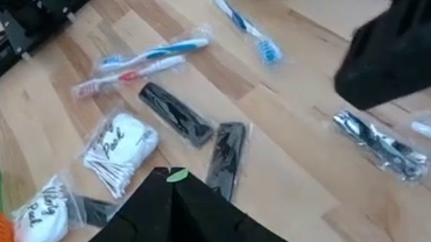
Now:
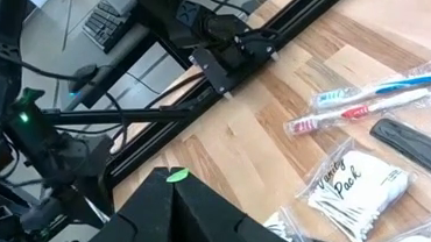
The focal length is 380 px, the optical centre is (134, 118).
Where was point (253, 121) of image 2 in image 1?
[47, 84]
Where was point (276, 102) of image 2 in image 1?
[69, 65]
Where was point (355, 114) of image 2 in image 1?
[128, 78]
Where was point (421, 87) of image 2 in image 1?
[177, 55]
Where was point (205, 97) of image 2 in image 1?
[3, 57]
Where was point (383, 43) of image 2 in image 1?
[158, 11]
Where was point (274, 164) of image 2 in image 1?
[60, 127]
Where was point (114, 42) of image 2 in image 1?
out of view
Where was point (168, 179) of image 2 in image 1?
on the gripper
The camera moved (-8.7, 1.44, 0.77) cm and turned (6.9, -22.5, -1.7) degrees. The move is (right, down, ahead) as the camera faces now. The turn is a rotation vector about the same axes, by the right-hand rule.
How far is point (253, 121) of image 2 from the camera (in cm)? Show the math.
Same point in image 1: (47, 84)
Lens distortion: small
Without the rotation = (47, 84) rotated by (-6.9, 22.5, 1.7) degrees = (199, 130)
Disparity in x = 199 - 253 = -54 px
Pixels from centre = 199 - 134 = 65 px
Depth = (focal length × move right - pixels from centre × move ahead) / disparity = (380 × (-8.7) - 65 × 0.77) / (-54) = (-3306 - 50.05) / (-54) = -3356.05 / (-54) = 62.1 cm
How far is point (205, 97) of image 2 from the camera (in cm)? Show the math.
Same point in image 1: (3, 57)
Lens distortion: small
Without the rotation = (3, 57) rotated by (-6.9, 22.5, 1.7) degrees = (159, 104)
Disparity in x = 159 - 205 = -46 px
Pixels from centre = 159 - 134 = 25 px
Depth = (focal length × move right - pixels from centre × move ahead) / disparity = (380 × (-8.7) - 25 × 0.77) / (-46) = (-3306 - 19.25) / (-46) = -3325.25 / (-46) = 72.3 cm
